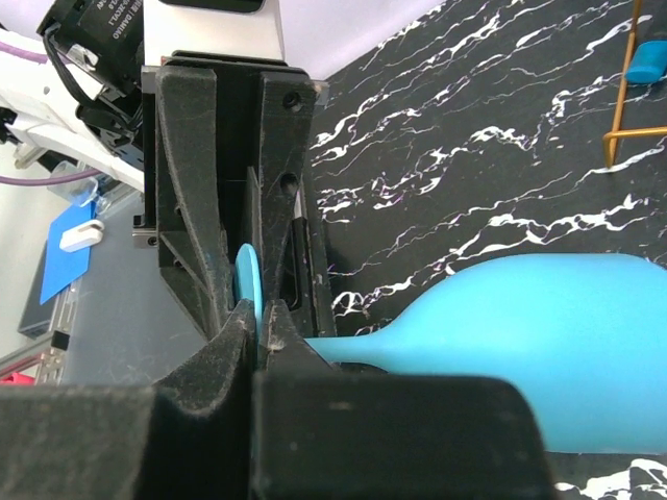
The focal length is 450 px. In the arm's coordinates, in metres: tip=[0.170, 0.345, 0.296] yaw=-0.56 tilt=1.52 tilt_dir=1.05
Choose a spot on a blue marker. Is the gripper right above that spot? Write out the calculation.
Blue marker: at (657, 51)
Where the gripper would land: (491, 456)
Error right in the image ~ 0.225 m
Error up in the image ~ 0.283 m
Image right, in the arm's axes = (cos(yaw), sin(yaw)) = (cos(-0.56), sin(-0.56)) = (0.847, -0.531)
Image up, in the arm's axes = (-sin(yaw), cos(yaw)) = (0.531, 0.847)
Move = error right * image right + error up * image up = 0.225 * (0.847, -0.531) + 0.283 * (0.531, 0.847) = (0.341, 0.120) m
Goal = tip + move = (0.170, 0.345) + (0.341, 0.120) = (0.511, 0.465) m
Distance to move = sqrt(0.341**2 + 0.120**2) = 0.361 m
Lined up (within 0.02 m)? 0.361 >= 0.02, so no
